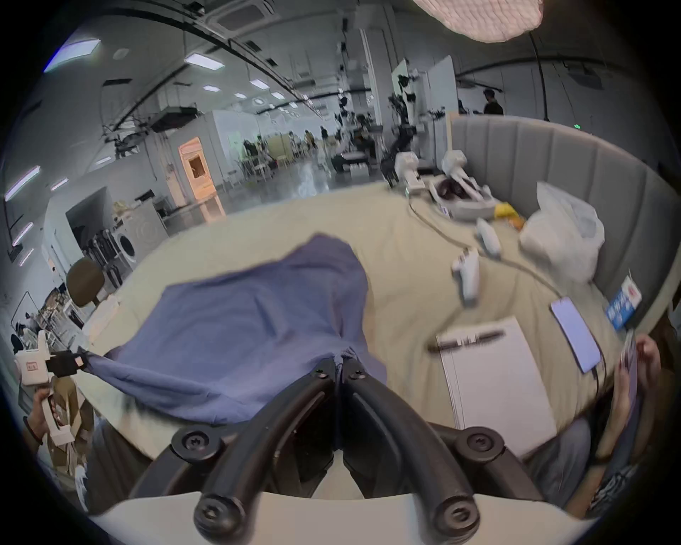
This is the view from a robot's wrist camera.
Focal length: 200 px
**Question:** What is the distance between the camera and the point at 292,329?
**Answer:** 31.5 centimetres

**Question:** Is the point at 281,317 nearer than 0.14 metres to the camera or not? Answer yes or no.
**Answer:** No

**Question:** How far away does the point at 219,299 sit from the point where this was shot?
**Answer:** 44.2 centimetres

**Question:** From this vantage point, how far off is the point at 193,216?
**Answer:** 401.1 centimetres

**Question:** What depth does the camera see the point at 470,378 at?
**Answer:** 21.7 centimetres

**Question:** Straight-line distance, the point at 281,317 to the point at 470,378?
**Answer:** 32.6 centimetres

